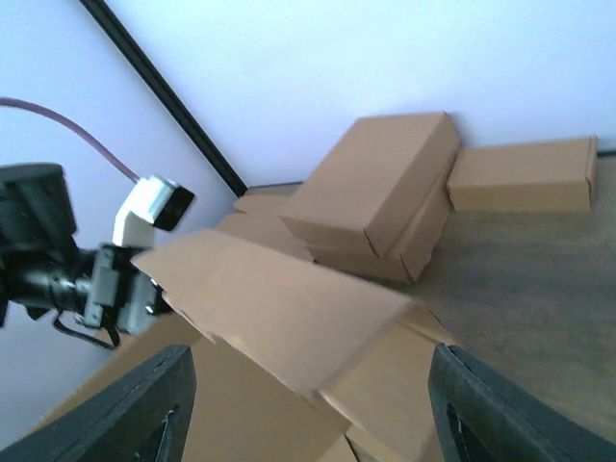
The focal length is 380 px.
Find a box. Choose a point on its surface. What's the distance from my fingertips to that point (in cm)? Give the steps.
Where the fingertips would meet: pixel (312, 366), depth ≈ 9.5 cm
Box: pixel (537, 177), depth ≈ 51.0 cm
Forward = object depth - fingertip depth = 51.0 - 9.5 = 41.5 cm
Right of the fingertips ≈ 31.6 cm
Down from the fingertips ≈ -10.8 cm
Distance = sqrt(forward^2 + right^2 + down^2) = sqrt(41.5^2 + 31.6^2 + (-10.8)^2) = 53.3 cm
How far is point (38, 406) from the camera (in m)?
0.706
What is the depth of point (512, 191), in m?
0.531
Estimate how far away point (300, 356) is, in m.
0.134
